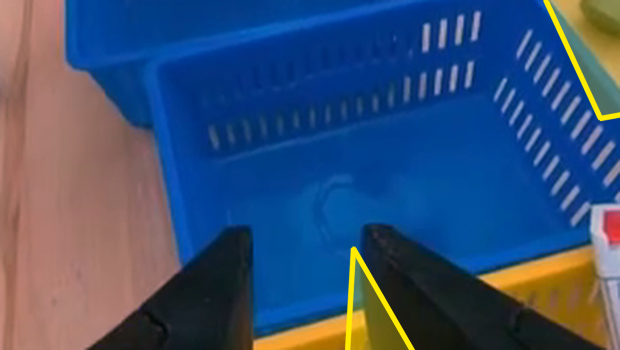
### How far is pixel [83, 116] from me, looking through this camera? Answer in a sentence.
It's roughly 30.1 cm from the lens.

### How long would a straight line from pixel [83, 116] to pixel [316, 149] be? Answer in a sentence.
My estimate is 11.0 cm.

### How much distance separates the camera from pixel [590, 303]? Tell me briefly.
19.9 cm.

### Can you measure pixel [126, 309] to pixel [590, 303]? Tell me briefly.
15.5 cm or so.

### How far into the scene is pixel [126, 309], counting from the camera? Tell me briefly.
Around 24.6 cm.

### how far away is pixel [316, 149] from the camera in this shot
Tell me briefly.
28.5 cm, roughly.

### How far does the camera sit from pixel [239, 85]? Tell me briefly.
25.7 cm, roughly.

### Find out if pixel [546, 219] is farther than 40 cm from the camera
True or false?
False

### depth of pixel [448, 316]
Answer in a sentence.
Its depth is about 7.5 cm.

